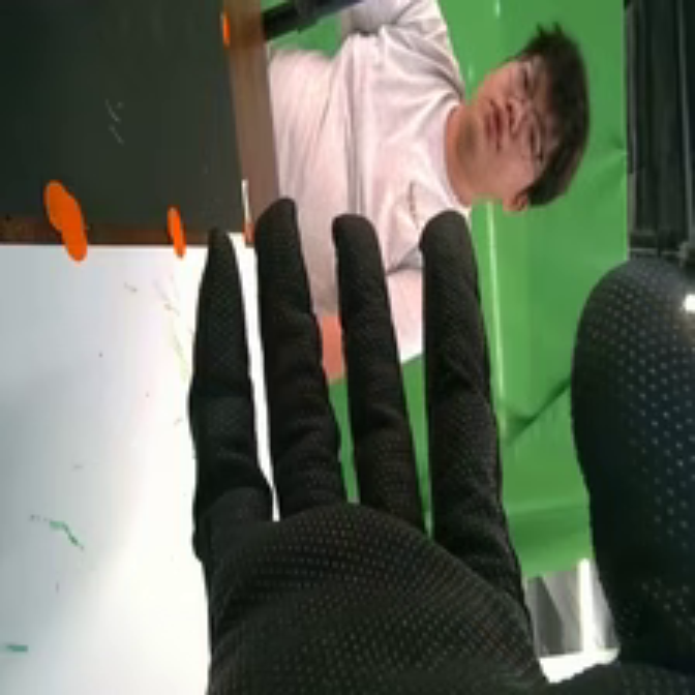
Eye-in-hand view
Can you tell me which is farther away, point (85,370) or point (584,221)?
Answer:
point (584,221)
closer to camera: point (178,488) or point (572,271)?
Answer:
point (178,488)
What distance is point (501,417) from the camera at?
Answer:
4 ft
